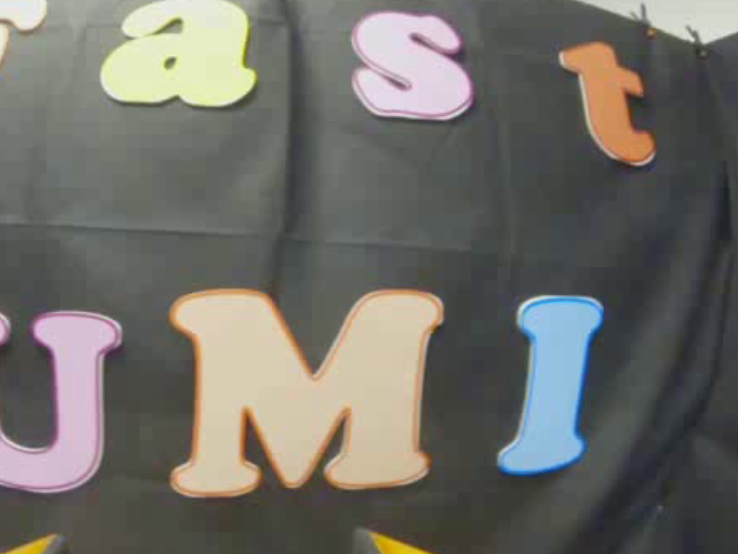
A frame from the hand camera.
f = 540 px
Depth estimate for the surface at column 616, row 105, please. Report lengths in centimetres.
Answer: 88.5 centimetres
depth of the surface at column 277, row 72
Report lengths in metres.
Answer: 0.717 metres
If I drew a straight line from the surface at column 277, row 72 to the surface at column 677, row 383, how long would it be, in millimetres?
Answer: 877 millimetres
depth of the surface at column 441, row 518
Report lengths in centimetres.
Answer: 71.0 centimetres
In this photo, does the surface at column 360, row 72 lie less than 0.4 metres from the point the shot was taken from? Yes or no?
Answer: no
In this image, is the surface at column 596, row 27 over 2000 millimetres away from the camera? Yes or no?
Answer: no
